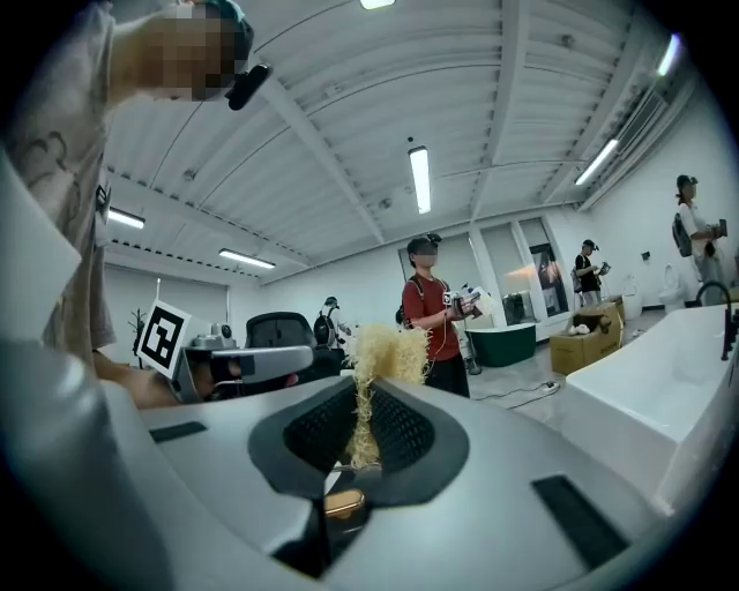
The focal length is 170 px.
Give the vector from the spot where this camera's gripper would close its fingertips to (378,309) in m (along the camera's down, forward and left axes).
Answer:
(0.362, 3.511, -0.218)

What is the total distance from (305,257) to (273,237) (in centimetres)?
110.4

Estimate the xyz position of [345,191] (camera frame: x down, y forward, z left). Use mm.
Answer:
(-1226, 1973, 274)

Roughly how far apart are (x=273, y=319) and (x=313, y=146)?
5.121ft

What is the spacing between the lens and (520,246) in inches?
111.26

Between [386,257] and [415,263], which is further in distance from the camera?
[386,257]

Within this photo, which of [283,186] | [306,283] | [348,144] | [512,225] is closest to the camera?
[348,144]

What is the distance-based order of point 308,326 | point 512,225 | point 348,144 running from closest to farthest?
point 308,326
point 348,144
point 512,225

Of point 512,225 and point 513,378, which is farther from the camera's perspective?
point 512,225

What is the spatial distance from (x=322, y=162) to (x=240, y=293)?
4168 mm

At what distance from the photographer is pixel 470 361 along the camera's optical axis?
2468 millimetres

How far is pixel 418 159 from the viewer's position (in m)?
1.476

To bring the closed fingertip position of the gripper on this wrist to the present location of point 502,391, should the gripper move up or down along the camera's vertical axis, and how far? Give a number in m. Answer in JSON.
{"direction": "down", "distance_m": 1.104}

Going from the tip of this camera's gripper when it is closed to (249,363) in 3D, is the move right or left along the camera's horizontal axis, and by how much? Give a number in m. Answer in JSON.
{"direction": "left", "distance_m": 0.110}

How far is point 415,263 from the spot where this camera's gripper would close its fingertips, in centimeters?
117.8

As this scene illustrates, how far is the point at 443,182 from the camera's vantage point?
2271 mm

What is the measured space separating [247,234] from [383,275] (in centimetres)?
272.4

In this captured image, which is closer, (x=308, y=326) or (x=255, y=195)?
(x=308, y=326)

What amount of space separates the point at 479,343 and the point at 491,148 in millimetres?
2807

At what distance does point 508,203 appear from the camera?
9.018ft

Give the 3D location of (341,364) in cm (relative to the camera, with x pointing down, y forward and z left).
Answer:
(33.5, 74.5, 12.1)

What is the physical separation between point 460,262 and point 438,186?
1632 mm

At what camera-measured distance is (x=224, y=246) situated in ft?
9.060

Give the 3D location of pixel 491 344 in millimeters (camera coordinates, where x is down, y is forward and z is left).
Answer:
(850, 2320, -1922)

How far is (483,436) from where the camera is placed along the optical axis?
0.180ft

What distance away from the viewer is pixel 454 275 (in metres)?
3.313

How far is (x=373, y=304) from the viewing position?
3.663m
